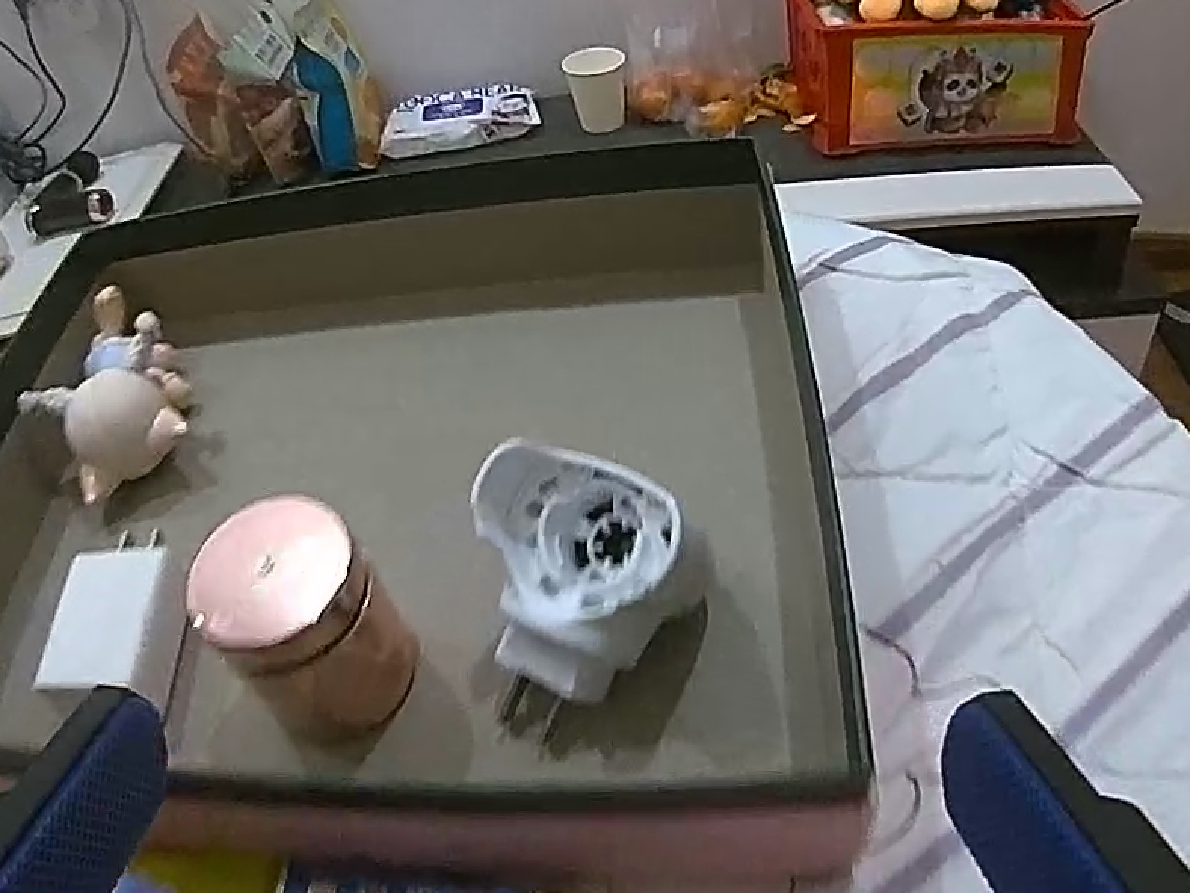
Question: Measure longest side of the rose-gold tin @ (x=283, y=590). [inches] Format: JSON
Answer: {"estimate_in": 2.7}

